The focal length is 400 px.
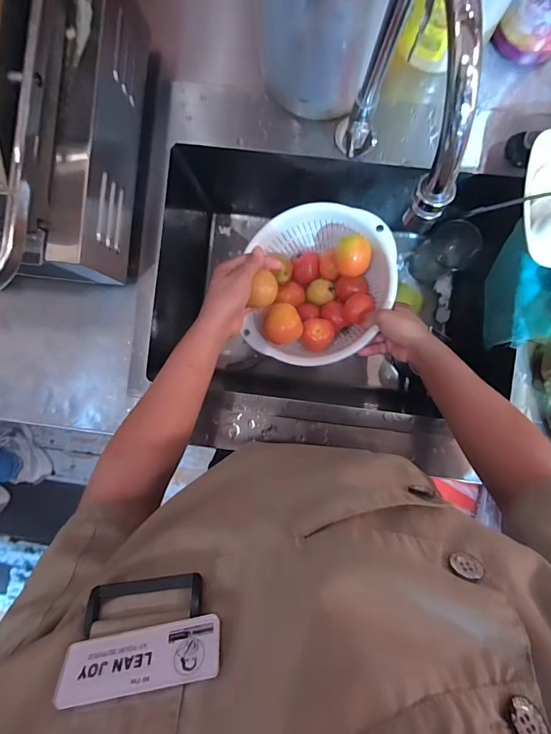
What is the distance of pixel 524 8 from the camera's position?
0.420 meters

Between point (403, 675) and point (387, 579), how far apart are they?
1.50 inches

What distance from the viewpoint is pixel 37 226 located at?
37.5cm

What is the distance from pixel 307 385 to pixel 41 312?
47.8 centimetres

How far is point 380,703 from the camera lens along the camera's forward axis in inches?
6.13

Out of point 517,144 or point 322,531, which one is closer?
point 322,531

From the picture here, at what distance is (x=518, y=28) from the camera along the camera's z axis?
1.444ft

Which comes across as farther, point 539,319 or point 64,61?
point 539,319

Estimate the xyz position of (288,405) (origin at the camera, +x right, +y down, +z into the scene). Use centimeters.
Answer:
(1.7, 4.9, 50.7)

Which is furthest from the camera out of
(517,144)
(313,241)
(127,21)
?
(313,241)

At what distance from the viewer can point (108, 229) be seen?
0.437 meters

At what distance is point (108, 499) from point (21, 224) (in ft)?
0.790

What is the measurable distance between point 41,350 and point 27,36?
1.080 feet

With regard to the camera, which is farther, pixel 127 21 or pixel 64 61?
pixel 127 21

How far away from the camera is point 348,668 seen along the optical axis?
164mm

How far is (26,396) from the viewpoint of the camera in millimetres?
518

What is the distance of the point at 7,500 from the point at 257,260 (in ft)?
4.617

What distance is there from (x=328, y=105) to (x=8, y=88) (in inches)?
12.54

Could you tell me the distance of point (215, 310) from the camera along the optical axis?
421mm

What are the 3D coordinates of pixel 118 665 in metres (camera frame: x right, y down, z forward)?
(-0.073, 0.139, 0.187)

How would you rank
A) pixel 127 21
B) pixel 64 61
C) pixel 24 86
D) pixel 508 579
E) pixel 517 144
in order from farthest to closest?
1. pixel 517 144
2. pixel 127 21
3. pixel 64 61
4. pixel 24 86
5. pixel 508 579

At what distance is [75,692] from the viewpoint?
0.597ft

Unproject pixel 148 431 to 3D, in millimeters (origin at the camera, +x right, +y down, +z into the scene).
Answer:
(-117, 60, 372)
